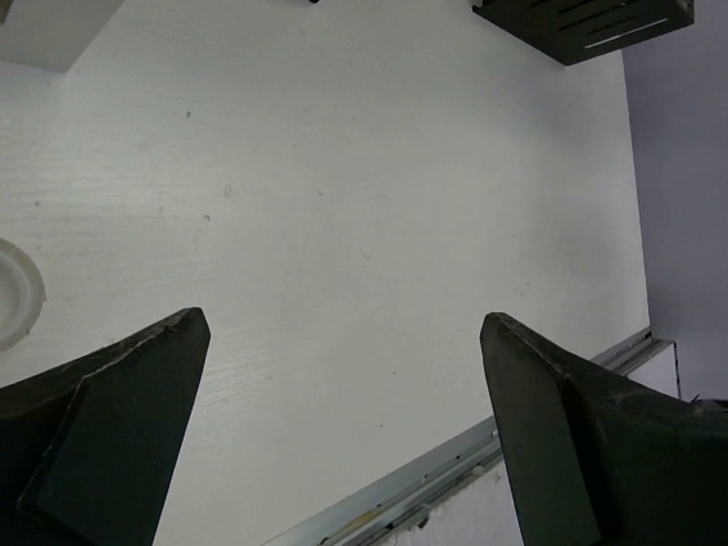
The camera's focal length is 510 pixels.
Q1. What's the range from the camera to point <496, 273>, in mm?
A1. approximately 464 mm

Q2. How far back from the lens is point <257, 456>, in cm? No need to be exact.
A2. approximately 29 cm

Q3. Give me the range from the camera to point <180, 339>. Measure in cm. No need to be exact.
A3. approximately 13 cm

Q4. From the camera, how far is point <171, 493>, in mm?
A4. approximately 255 mm

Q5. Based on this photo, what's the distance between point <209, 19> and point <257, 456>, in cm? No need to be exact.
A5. approximately 25 cm

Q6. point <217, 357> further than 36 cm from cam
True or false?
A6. false

